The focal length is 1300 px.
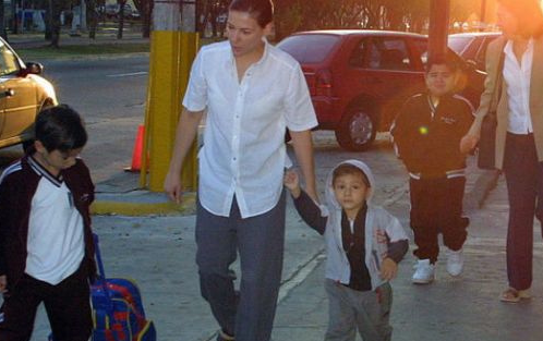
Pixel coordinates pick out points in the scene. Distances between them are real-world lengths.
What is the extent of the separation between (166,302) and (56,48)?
47.3 meters

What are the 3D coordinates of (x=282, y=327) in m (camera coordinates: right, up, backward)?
(0.06, -0.85, -7.00)

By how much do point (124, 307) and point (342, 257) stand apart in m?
0.98

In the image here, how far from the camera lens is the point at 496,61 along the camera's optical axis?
769 centimetres

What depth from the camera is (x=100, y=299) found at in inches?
224

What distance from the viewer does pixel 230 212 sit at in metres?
5.73

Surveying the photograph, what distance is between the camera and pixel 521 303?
300 inches

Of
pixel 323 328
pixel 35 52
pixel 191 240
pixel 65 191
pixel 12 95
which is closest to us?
pixel 65 191

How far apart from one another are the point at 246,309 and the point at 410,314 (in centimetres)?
179

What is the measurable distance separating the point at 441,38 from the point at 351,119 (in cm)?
385

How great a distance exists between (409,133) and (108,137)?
1046 centimetres

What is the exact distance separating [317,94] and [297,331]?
9.79 m

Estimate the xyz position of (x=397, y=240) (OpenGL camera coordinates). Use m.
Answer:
(0.55, -0.31, -5.71)

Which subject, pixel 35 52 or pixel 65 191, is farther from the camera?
pixel 35 52

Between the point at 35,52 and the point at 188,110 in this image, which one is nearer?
the point at 188,110

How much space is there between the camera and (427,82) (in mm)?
8003

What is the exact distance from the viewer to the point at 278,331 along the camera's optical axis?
22.7 feet

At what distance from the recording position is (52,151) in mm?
5202

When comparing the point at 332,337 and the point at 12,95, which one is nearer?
the point at 332,337

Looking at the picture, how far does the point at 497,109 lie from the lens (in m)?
7.67

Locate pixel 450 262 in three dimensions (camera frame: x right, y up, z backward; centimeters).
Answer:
(116, -59, -842)

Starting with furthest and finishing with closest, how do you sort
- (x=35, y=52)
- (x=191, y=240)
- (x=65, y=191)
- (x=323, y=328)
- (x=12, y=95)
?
(x=35, y=52), (x=12, y=95), (x=191, y=240), (x=323, y=328), (x=65, y=191)

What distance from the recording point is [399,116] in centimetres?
816
